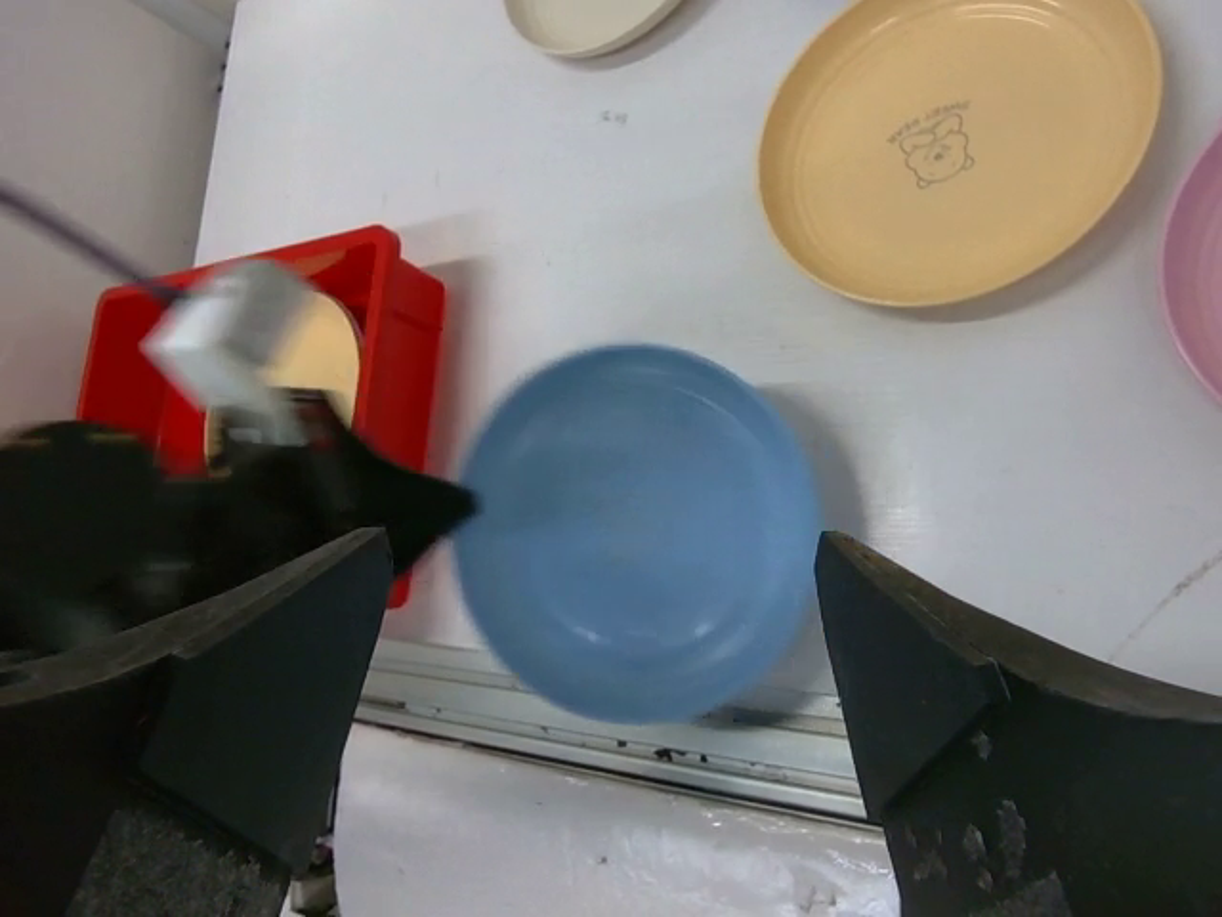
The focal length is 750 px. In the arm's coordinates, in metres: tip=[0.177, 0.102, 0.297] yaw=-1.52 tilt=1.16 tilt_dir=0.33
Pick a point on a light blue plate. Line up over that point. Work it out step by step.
Light blue plate: at (634, 554)
Spot straight below the gripper: (912, 586)
Gap right in the picture ≈ -0.141 m
Gap up in the picture ≈ 0.019 m
Picture right, in the arm's axes = (cos(yaw), sin(yaw)) = (cos(-1.52), sin(-1.52)) = (0.051, -0.999)
Picture up, in the arm's axes = (-sin(yaw), cos(yaw)) = (0.999, 0.051)
Move = gap right × picture right + gap up × picture up = -0.141 × (0.051, -0.999) + 0.019 × (0.999, 0.051) = (0.012, 0.142) m
New position = tip + move = (0.177, 0.102) + (0.012, 0.142) = (0.189, 0.244) m
Length of the move = √(0.012² + 0.142²) = 0.143 m
Lined up before moving (within 0.02 m)? 0.143 ≥ 0.02, so no
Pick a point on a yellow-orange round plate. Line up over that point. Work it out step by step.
Yellow-orange round plate: at (948, 142)
Spot straight below the gripper: (912, 586)
Gap right in the picture ≈ 0.037 m
Gap up in the picture ≈ 0.240 m
Picture right, in the arm's axes = (cos(yaw), sin(yaw)) = (cos(-1.52), sin(-1.52)) = (0.051, -0.999)
Picture up, in the arm's axes = (-sin(yaw), cos(yaw)) = (0.999, 0.051)
Move = gap right × picture right + gap up × picture up = 0.037 × (0.051, -0.999) + 0.240 × (0.999, 0.051) = (0.242, -0.025) m
New position = tip + move = (0.177, 0.102) + (0.242, -0.025) = (0.419, 0.077) m
Length of the move = √(0.242² + (-0.025)²) = 0.243 m
Lined up before moving (within 0.02 m)? 0.243 ≥ 0.02, so no
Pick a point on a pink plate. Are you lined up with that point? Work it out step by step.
Pink plate: at (1194, 230)
Spot straight below the gripper: (912, 586)
Gap right in the picture ≈ 0.136 m
Gap up in the picture ≈ 0.155 m
Picture right, in the arm's axes = (cos(yaw), sin(yaw)) = (cos(-1.52), sin(-1.52)) = (0.051, -0.999)
Picture up, in the arm's axes = (-sin(yaw), cos(yaw)) = (0.999, 0.051)
Move = gap right × picture right + gap up × picture up = 0.136 × (0.051, -0.999) + 0.155 × (0.999, 0.051) = (0.162, -0.128) m
New position = tip + move = (0.177, 0.102) + (0.162, -0.128) = (0.339, -0.026) m
Length of the move = √(0.162² + (-0.128)²) = 0.206 m
Lined up (within 0.02 m)? 0.206 ≥ 0.02, so no
